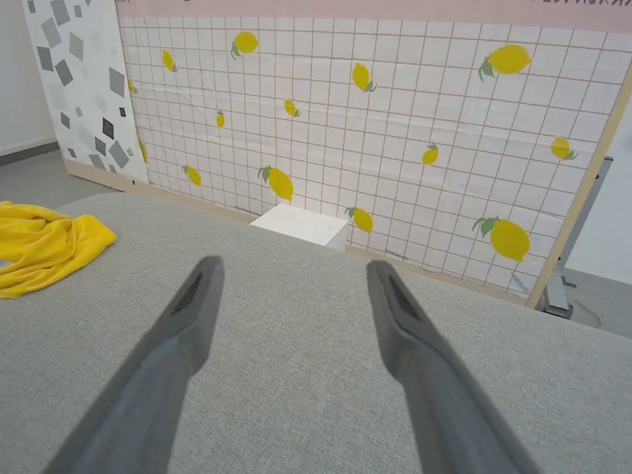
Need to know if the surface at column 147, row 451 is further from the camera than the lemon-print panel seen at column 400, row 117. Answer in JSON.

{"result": false}

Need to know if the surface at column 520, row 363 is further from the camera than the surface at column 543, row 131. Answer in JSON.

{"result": false}

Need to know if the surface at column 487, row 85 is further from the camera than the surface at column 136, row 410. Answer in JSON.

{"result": true}

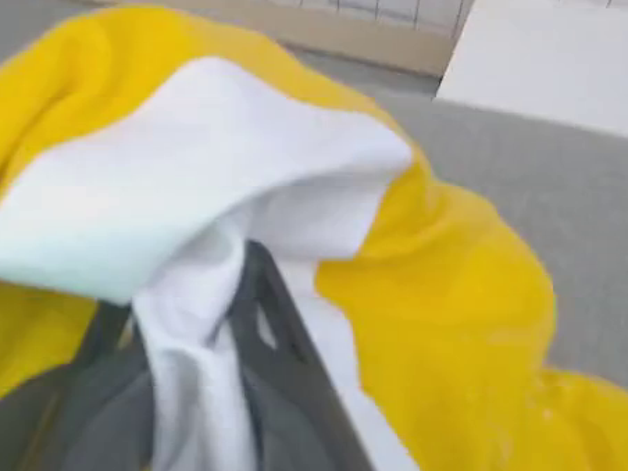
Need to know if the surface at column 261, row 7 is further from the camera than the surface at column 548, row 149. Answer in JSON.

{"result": true}

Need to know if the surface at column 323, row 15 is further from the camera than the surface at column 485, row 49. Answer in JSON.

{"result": true}

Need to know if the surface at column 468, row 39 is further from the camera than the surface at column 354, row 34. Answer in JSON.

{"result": false}

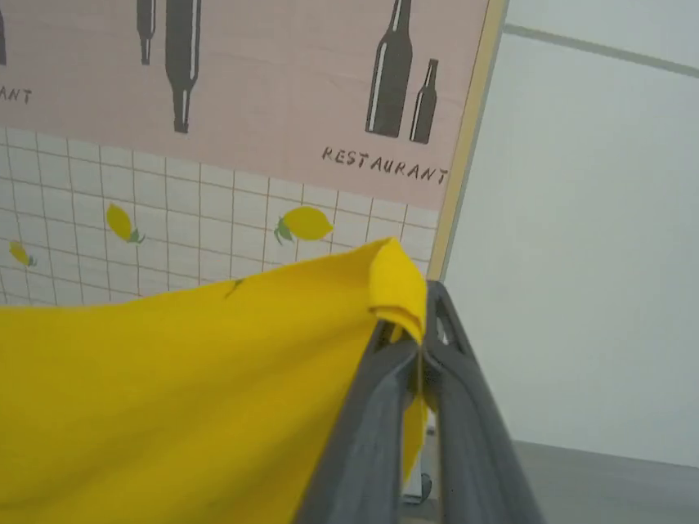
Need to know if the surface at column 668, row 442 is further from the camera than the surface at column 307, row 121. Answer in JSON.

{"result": true}

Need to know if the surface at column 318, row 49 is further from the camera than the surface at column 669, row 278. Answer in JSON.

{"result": false}

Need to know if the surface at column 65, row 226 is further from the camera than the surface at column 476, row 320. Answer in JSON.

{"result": false}

